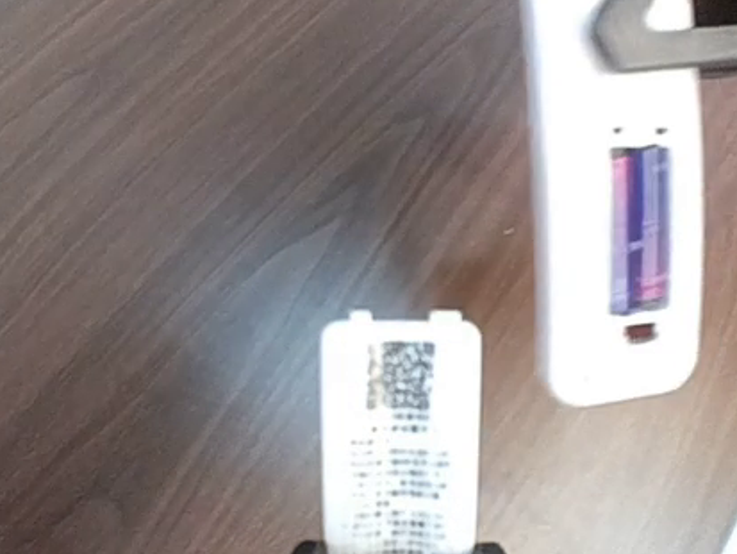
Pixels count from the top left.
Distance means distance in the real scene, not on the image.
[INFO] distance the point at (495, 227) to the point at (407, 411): 0.239 metres
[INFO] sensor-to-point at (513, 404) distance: 0.283 metres
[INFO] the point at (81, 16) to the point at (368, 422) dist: 0.377 metres
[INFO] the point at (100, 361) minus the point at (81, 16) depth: -0.071 metres
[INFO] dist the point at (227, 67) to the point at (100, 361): 0.184 metres
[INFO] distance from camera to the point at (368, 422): 0.088 metres
